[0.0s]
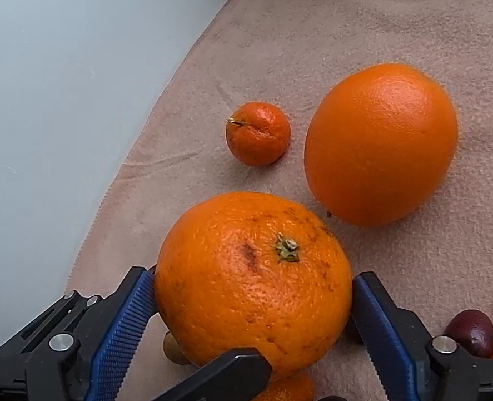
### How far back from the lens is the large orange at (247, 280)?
9.6 cm

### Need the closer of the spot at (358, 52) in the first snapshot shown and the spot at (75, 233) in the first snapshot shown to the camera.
the spot at (358, 52) in the first snapshot shown

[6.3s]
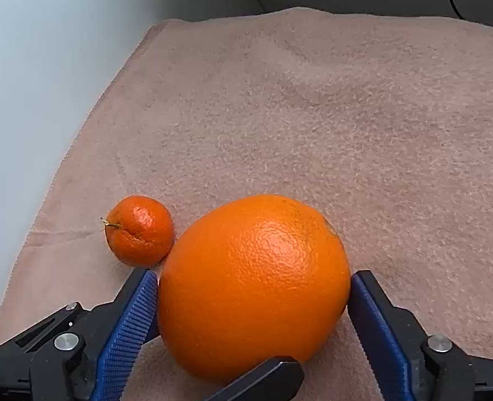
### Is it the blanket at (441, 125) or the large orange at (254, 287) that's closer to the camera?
the large orange

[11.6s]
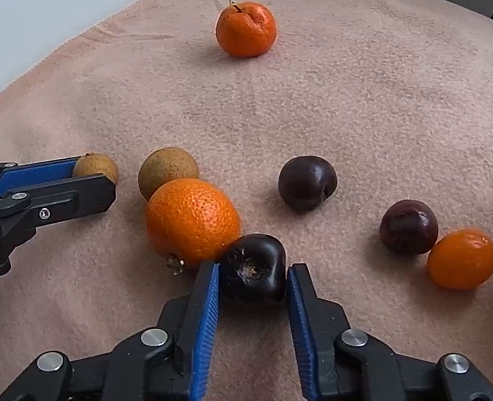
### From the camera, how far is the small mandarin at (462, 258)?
10.7 cm

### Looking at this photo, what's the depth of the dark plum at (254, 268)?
11.6 cm

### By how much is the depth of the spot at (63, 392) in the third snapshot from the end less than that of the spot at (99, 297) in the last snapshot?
8.2 cm

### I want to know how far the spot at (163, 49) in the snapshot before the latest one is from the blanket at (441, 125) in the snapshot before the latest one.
24.5 cm

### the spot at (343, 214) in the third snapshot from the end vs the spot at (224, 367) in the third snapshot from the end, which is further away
the spot at (343, 214) in the third snapshot from the end

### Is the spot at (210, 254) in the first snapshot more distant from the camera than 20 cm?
no

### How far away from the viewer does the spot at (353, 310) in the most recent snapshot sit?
12.0 cm

